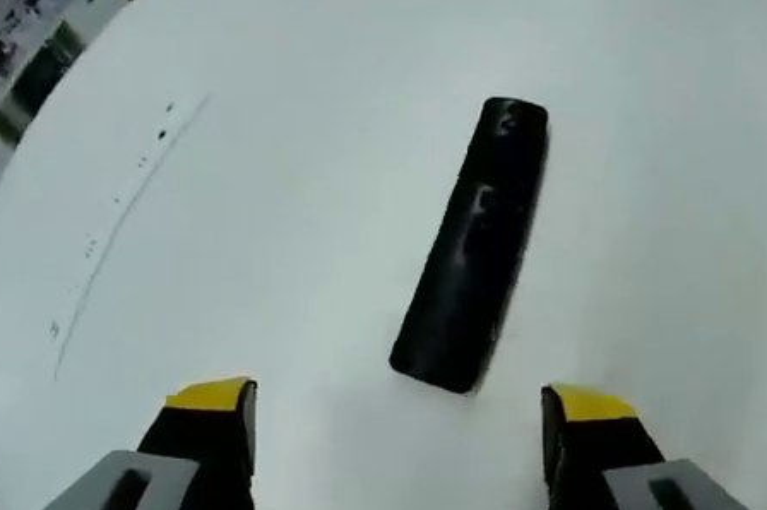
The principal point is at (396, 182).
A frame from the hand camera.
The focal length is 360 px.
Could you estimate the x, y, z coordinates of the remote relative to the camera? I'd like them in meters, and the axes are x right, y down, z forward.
(0.032, 0.017, 0.160)

